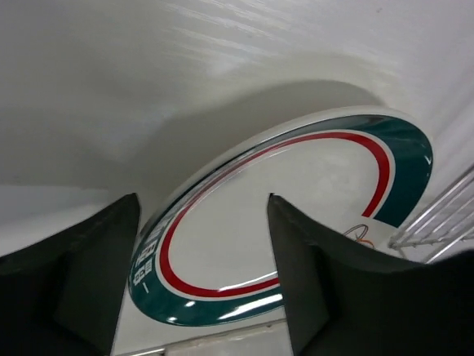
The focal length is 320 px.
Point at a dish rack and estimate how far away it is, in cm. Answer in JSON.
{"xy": [444, 224], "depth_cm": 33.3}
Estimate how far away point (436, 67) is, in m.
0.167
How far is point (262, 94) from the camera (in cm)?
14.0
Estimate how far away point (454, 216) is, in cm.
32.5
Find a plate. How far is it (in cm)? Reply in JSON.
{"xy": [353, 166], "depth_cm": 18.5}
